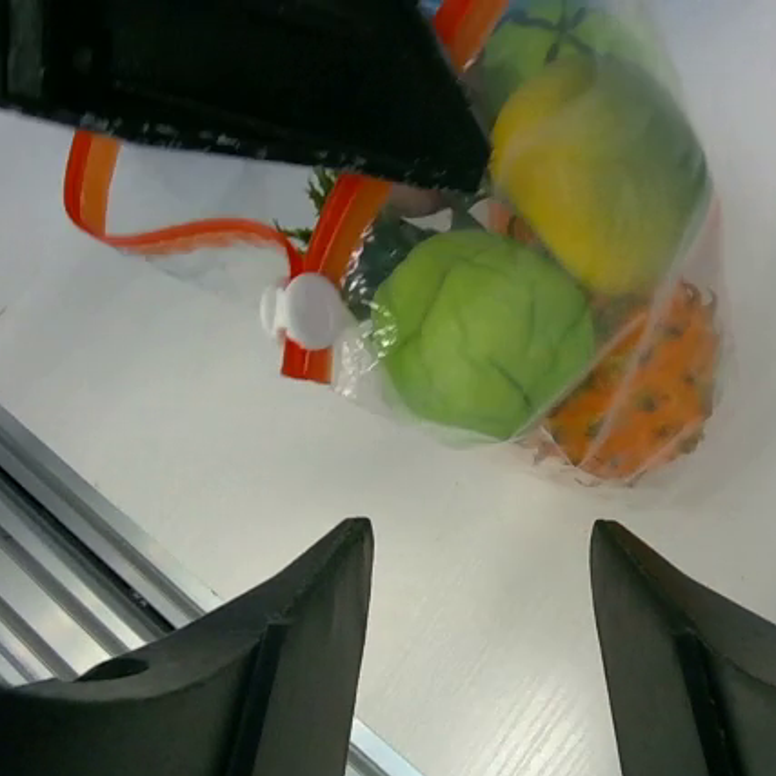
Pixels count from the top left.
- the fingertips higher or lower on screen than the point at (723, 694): higher
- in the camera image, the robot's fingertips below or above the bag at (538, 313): below
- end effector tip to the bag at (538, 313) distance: 8.9 centimetres
